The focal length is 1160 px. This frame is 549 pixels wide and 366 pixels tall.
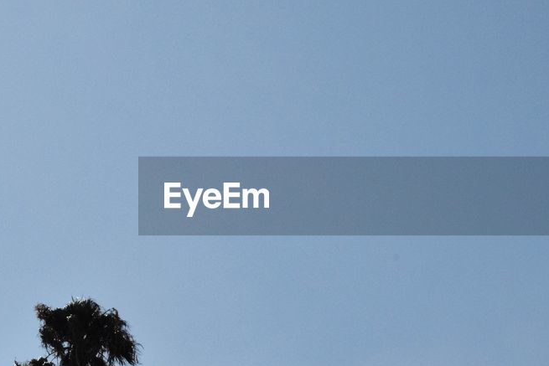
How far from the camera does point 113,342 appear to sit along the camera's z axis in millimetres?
49117

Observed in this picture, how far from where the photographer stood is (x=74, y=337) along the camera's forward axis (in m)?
48.8

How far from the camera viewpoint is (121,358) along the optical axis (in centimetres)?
4932

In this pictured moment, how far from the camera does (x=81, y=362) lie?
48.5 m

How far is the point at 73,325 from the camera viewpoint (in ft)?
160
